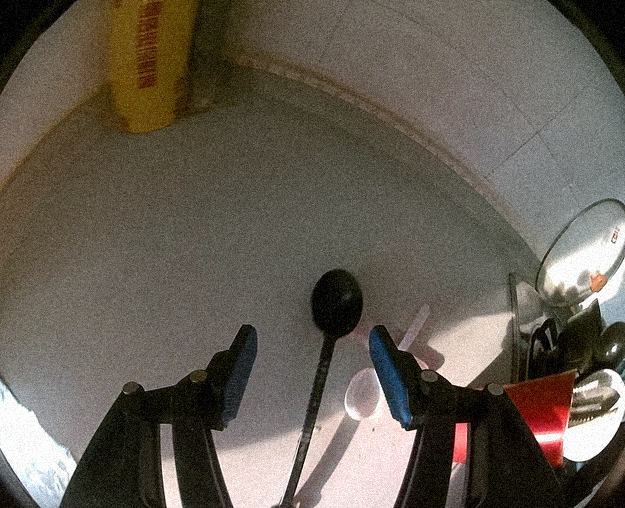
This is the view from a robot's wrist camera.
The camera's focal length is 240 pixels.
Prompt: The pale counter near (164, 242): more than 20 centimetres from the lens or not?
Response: Nope

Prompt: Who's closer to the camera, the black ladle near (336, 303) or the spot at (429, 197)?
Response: black ladle near (336, 303)

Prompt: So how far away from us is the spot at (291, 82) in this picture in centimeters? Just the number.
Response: 24.6

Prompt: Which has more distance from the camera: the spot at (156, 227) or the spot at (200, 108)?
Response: spot at (200, 108)

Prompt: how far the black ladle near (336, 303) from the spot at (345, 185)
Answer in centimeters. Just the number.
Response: 13.8

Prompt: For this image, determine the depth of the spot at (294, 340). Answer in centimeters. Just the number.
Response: 16.4

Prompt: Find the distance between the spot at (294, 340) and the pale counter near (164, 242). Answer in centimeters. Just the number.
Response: 12.1

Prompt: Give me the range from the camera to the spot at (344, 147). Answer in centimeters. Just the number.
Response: 27.1

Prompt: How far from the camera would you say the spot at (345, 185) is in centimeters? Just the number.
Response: 24.4

